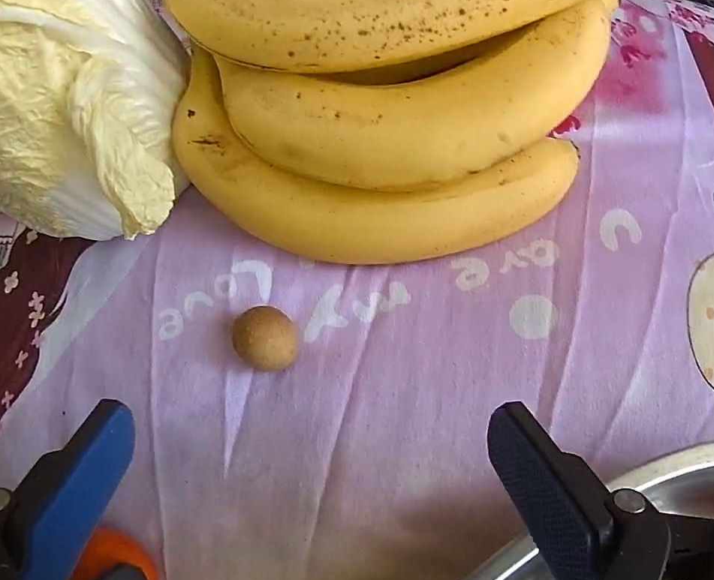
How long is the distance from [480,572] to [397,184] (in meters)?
0.129

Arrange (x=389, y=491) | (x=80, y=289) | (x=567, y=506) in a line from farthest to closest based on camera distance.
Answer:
1. (x=80, y=289)
2. (x=389, y=491)
3. (x=567, y=506)

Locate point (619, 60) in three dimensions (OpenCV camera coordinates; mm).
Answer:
(154, -128, 210)

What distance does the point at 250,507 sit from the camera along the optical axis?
0.530 feet

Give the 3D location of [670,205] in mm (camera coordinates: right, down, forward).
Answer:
(147, -37, 177)

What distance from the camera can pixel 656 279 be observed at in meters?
0.165

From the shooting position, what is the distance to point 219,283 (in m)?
0.192

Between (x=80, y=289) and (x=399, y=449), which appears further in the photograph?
(x=80, y=289)

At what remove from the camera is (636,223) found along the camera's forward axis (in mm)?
177

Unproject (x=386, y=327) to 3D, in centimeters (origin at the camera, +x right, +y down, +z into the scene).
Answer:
(1.2, 1.5, 18.0)

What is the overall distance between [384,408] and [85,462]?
0.110m

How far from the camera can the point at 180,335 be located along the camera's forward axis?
18.7cm

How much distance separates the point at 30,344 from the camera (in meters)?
0.200

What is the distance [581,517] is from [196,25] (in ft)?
0.532

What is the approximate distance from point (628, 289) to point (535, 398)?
6.1 cm

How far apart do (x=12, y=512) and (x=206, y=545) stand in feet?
0.381

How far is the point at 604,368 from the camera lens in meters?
0.155

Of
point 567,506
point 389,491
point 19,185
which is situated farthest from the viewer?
point 389,491

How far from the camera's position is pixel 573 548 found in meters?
0.069

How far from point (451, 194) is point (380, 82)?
0.049 m

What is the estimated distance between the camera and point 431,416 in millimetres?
164

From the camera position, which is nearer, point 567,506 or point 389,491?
point 567,506

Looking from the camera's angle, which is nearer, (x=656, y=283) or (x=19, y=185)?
(x=19, y=185)
